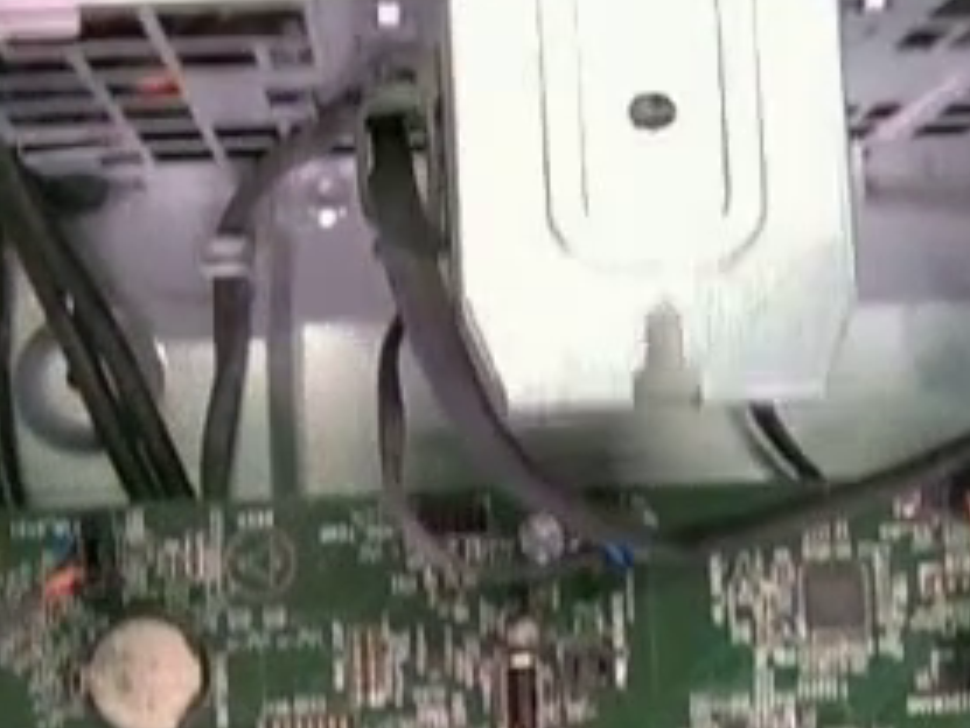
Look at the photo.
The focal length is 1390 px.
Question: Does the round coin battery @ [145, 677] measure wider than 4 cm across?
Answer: No

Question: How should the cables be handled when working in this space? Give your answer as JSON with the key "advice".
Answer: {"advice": "Move them aside gently without pulling hard, and hold a cable by its connector when unplugging it."}

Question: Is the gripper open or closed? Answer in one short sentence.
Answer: No gripper can be made out in this photo, so I can't tell.

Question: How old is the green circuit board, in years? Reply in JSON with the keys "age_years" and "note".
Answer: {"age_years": null, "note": "The photo doesn't show how old the board is, so I can't tell."}

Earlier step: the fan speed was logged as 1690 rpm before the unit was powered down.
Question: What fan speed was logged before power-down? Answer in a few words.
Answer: 1690 rpm

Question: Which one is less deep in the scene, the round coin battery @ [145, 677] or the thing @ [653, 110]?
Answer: thing @ [653, 110]

